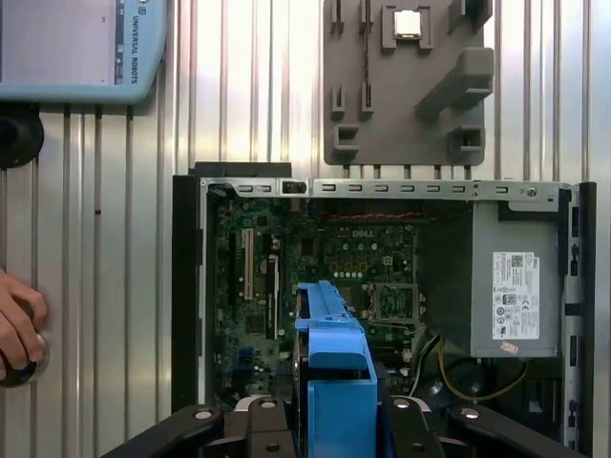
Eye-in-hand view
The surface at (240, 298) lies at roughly 468 mm from the camera.
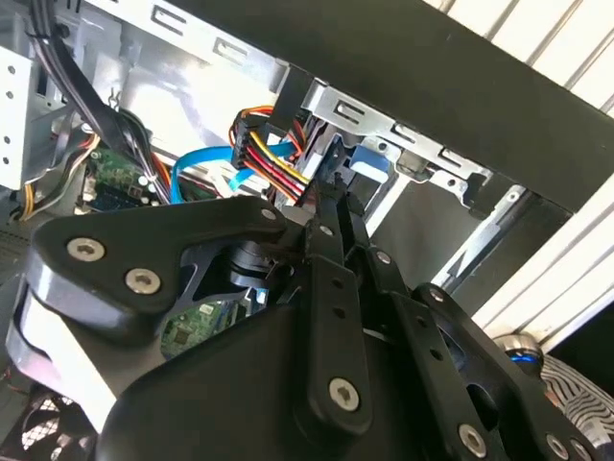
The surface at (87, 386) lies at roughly 66 mm from the camera.
